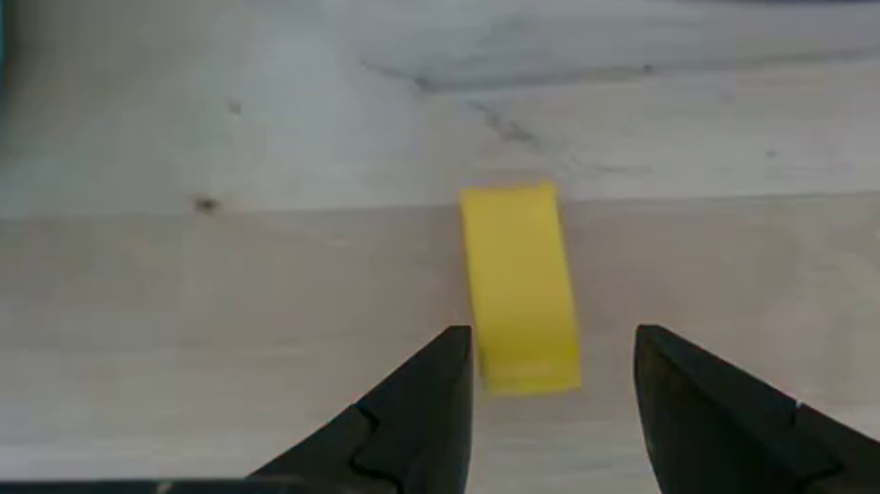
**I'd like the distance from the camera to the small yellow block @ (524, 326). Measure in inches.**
roughly 4.2 in

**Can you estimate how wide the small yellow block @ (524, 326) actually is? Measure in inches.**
roughly 0.7 in

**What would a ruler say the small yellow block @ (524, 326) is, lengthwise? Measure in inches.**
roughly 1.4 in

